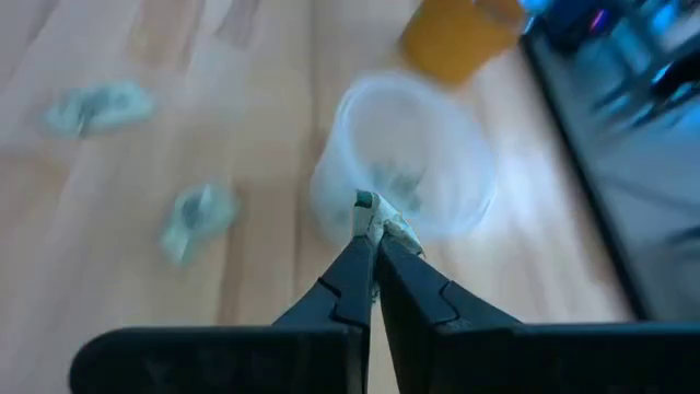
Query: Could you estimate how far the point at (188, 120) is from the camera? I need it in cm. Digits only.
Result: 24
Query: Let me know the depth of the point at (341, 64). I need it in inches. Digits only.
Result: 14
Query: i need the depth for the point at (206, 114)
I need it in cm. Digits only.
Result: 25
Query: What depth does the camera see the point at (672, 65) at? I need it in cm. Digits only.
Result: 267
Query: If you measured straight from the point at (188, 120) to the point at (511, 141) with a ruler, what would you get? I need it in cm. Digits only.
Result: 35
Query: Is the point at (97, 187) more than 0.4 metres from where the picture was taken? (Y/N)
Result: N.
